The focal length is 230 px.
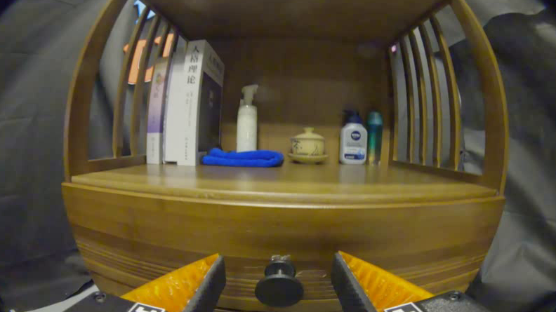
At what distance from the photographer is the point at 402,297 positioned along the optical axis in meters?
0.074

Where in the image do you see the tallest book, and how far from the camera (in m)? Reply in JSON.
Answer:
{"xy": [194, 103], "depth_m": 0.363}

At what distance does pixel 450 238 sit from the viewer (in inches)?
6.61

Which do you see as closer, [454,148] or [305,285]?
[305,285]

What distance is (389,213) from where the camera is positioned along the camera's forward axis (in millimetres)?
171

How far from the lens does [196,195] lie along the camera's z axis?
18.3cm

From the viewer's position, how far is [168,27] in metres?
0.385

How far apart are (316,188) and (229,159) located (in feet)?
0.666

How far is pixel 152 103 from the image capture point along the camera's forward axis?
36.4 centimetres

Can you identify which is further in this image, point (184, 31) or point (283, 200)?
point (184, 31)

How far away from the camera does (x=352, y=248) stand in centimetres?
17.3

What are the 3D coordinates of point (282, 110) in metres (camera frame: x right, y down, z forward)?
(0.010, -0.123, 0.523)

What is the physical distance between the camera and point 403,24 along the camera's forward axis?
353mm

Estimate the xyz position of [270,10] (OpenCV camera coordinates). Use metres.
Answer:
(-0.017, -0.352, 0.377)

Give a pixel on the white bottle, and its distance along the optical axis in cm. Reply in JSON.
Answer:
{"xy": [352, 140], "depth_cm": 48.8}

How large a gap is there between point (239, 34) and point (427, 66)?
0.445 metres

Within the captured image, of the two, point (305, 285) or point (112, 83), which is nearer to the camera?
point (305, 285)

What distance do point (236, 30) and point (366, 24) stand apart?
1.003 ft

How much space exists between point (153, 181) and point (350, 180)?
228 millimetres

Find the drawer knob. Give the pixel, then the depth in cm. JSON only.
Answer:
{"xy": [279, 289], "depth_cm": 13.6}
